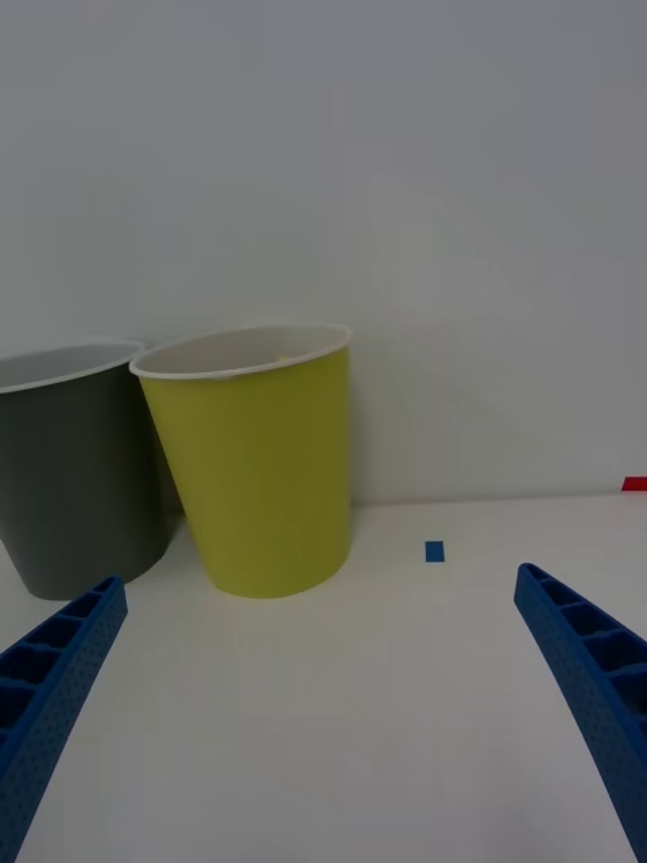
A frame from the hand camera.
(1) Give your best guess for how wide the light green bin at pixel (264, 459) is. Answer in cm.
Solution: 16.6 centimeters
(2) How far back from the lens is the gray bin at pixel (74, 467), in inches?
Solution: 18.7 inches
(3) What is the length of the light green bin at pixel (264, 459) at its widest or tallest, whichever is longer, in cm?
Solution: 27.7 centimeters
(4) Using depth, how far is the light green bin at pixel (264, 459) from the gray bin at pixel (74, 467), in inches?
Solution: 7.0 inches
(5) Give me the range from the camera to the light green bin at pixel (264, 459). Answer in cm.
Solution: 43.8 centimeters
